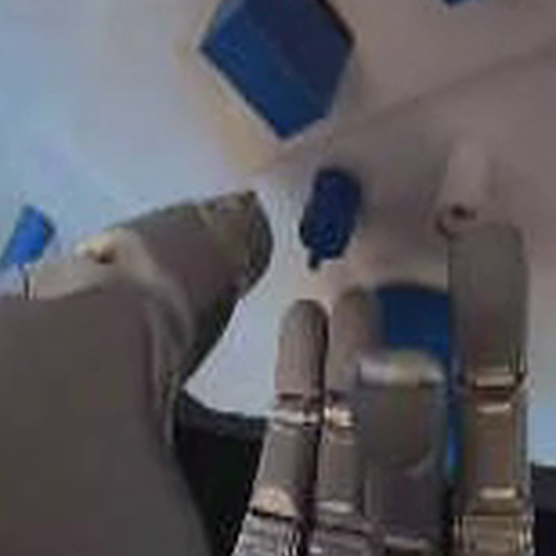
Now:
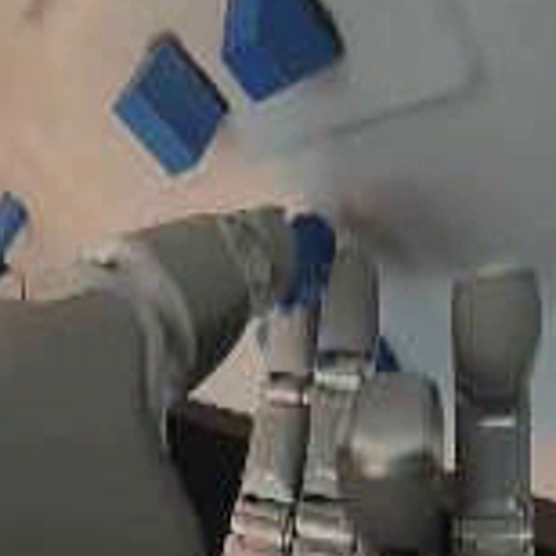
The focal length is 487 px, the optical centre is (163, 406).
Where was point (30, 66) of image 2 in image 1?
[58, 36]
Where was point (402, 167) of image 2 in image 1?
out of view
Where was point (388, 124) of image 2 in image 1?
out of view
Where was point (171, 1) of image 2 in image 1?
out of view
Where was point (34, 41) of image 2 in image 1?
out of view
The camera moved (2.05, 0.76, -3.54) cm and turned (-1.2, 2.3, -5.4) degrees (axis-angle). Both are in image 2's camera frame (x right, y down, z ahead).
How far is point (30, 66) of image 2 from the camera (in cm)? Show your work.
Same point in image 1: (58, 36)
Lens distortion: too large to triangulate
Depth by eye ≈ 15.2 cm
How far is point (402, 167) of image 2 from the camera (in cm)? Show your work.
Same point in image 1: out of view, so can't triangulate
Depth by eye ≈ 10.1 cm
